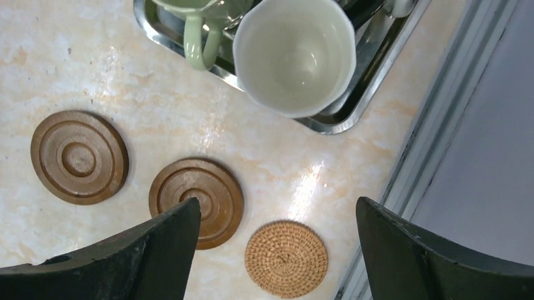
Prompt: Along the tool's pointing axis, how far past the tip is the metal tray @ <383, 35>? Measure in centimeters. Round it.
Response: 21 centimeters

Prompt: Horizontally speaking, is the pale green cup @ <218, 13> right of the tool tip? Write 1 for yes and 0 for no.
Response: 0

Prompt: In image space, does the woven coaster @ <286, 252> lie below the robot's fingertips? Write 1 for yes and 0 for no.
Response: 1

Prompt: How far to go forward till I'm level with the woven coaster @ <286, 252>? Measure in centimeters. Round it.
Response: 6 centimeters

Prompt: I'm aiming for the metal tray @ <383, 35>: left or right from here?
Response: right

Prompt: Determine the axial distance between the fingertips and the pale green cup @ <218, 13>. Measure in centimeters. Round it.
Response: 17 centimeters

